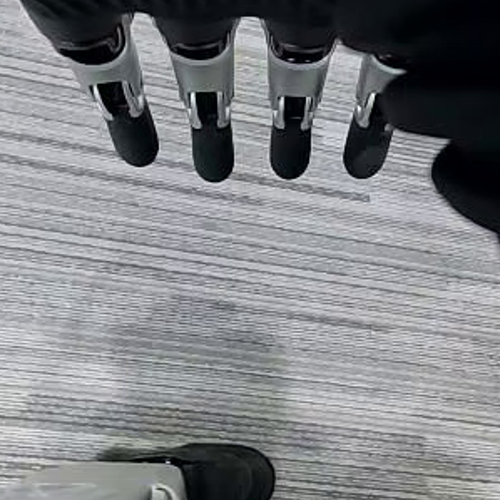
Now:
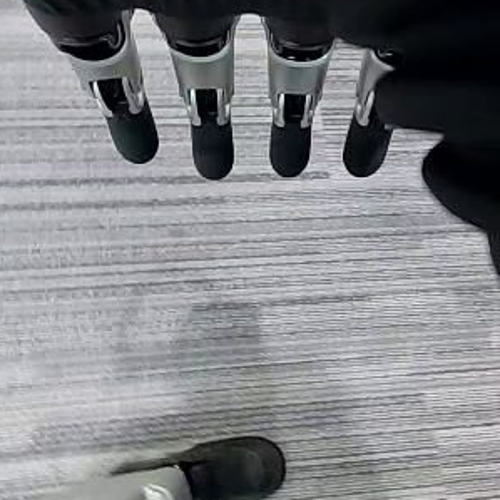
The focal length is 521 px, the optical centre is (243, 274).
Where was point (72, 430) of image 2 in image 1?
[67, 404]
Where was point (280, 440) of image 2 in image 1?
[272, 456]
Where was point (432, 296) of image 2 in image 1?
[450, 341]
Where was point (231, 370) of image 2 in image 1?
[238, 375]
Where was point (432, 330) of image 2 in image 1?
[444, 375]
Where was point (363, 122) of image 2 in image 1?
on the gripper
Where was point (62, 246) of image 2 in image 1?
[93, 217]
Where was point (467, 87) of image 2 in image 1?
on the gripper
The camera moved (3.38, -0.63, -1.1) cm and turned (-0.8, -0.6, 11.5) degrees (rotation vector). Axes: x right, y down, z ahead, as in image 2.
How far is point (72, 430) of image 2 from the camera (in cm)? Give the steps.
In image 1: (67, 404)
Lens distortion: small
Without the rotation = (67, 404) rotated by (0.8, 0.6, -11.5) degrees = (102, 428)
Disparity in x = 102 − 72 = 30 px
Pixels from centre = 102 − 243 = -141 px
Depth = (focal length × move right − pixels from centre × move ahead) ÷ disparity = (521 × 3.38 − (-141) × (-1.1)) ÷ 30 = (1760.98 − 155.1) ÷ 30 = 1605.88 ÷ 30 = 53.5 cm
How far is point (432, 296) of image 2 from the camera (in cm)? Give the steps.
In image 1: (450, 341)
Lens distortion: small
Without the rotation = (450, 341) rotated by (0.8, 0.6, -11.5) degrees = (465, 291)
Disparity in x = 465 − 432 = 33 px
Pixels from centre = 465 − 243 = 222 px
Depth = (focal length × move right − pixels from centre × move ahead) ÷ disparity = (521 × 3.38 − 222 × (-1.1)) ÷ 33 = (1760.98 − (-244.2)) ÷ 33 = 2005.18 ÷ 33 = 60.8 cm
